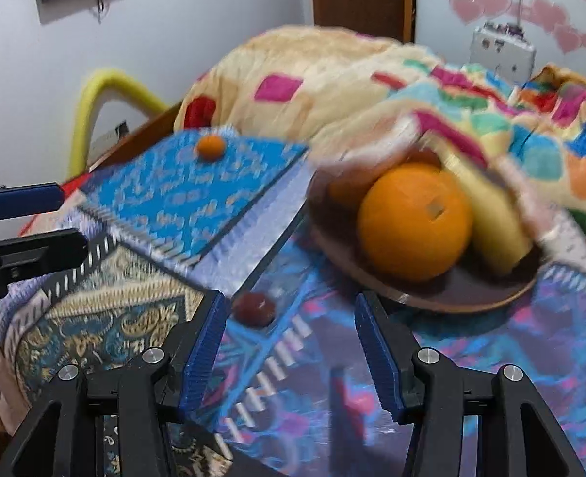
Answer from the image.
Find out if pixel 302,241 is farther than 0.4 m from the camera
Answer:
no
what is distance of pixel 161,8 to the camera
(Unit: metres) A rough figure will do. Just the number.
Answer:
1.02
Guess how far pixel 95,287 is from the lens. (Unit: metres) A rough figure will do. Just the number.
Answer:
0.19
